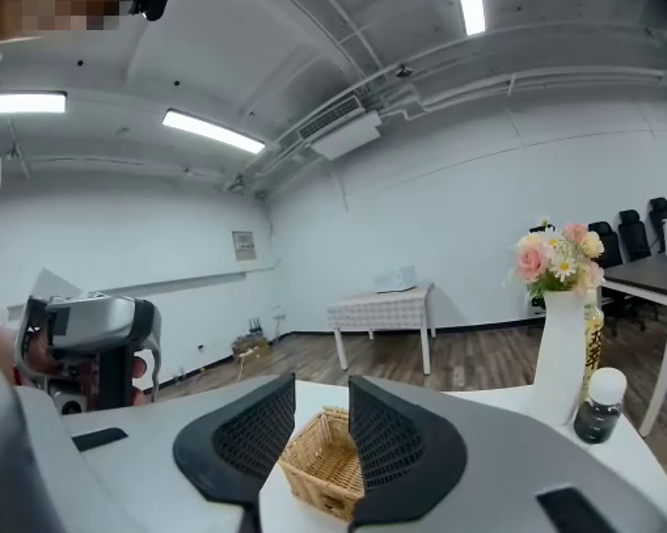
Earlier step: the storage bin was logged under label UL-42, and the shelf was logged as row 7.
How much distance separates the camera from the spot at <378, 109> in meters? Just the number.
2.07

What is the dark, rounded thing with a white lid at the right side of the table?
It's a small dark bottle or jar with a white cap.

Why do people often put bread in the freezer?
Freezing bread slows down spoilage, so it keeps for much longer.

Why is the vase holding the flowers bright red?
The vase isn't red; it's white.

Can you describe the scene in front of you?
I'm looking over a white tabletop in a large room with white walls, a wooden-look floor and long ceiling lights. My gripper is above a woven container, and a vase of flowers stands to the right. Further back there is a small table with a cloth over it, and some dark chairs are off to the right.

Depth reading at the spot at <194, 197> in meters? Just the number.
2.59

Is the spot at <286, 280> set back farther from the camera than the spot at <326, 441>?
Yes

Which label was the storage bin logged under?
UL-42

